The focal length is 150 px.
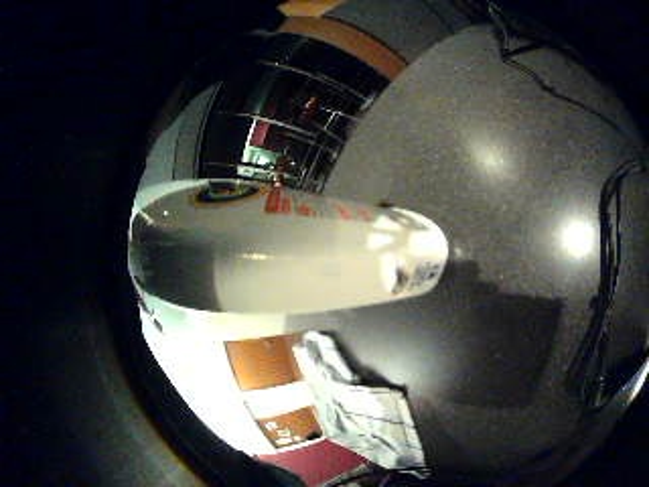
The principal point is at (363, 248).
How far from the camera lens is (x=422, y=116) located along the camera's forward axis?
14.2 centimetres

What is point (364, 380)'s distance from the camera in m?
0.18

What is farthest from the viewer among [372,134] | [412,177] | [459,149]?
[372,134]

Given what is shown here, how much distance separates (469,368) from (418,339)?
0.188ft

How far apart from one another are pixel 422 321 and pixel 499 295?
0.243 ft

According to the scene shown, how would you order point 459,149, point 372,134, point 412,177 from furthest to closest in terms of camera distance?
point 372,134, point 412,177, point 459,149

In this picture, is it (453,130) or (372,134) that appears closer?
(453,130)

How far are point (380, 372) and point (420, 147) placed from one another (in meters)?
0.28

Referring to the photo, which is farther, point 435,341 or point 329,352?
point 329,352

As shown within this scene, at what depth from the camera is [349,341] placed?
0.698 feet

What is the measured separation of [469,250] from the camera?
0.354ft

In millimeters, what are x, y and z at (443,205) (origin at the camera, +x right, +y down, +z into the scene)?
(73, -39, 128)

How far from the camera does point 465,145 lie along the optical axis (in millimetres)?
107

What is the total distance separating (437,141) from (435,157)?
2.1 centimetres

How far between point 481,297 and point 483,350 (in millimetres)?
45

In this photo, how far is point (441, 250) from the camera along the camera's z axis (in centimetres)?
11.4

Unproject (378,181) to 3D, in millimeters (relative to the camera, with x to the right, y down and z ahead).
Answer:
(20, -91, 197)

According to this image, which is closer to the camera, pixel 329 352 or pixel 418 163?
pixel 418 163

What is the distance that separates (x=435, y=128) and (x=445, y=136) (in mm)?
20

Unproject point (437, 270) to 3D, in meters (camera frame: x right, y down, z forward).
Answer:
(0.058, 0.017, 0.114)

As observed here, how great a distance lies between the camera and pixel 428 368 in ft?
0.39

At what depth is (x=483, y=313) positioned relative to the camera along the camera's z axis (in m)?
0.09

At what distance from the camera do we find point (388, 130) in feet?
0.61
